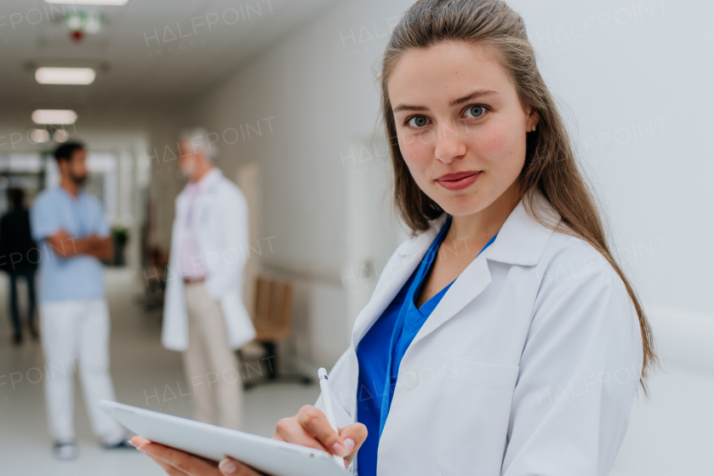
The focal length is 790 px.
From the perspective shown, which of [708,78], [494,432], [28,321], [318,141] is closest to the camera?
[494,432]

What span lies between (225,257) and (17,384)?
3.30 metres

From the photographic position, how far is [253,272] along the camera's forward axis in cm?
907

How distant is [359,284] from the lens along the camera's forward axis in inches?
244

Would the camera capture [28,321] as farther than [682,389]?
Yes

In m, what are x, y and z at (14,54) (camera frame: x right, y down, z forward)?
(-3.61, -1.93, 8.15)

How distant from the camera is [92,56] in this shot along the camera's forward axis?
8.28 m

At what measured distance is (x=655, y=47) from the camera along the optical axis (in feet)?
10.1

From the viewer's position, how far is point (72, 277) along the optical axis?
4.57 m

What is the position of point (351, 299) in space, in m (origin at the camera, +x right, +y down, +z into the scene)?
(-0.04, 0.48, 6.15)

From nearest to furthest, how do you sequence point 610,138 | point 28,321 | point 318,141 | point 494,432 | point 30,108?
point 494,432
point 610,138
point 318,141
point 28,321
point 30,108

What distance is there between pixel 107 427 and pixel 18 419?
1.17 m

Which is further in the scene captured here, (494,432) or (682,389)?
(682,389)

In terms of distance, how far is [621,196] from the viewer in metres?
3.32

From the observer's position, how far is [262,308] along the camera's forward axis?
7.84 meters

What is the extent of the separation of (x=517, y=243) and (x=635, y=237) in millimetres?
2385

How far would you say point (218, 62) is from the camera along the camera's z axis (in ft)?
29.0

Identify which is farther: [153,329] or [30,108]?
[30,108]

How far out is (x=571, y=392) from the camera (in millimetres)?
910

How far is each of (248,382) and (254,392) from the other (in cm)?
29

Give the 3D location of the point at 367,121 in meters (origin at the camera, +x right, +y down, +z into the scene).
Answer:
(0.07, -0.83, 5.56)

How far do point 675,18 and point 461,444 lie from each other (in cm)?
246

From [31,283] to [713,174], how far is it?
8.08 meters
